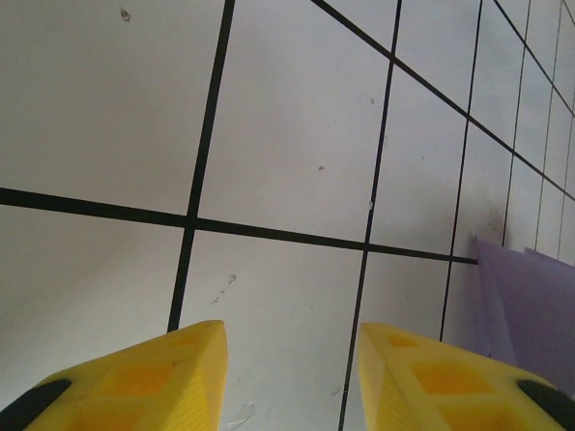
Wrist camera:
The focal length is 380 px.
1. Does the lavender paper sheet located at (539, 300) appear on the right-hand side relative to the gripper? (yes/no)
Yes.
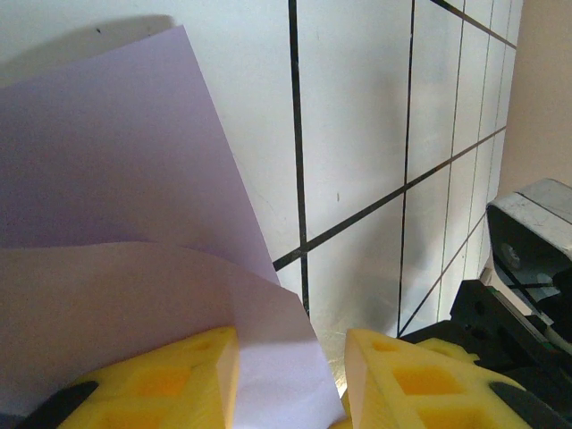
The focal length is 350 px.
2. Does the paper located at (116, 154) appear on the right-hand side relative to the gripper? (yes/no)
No.
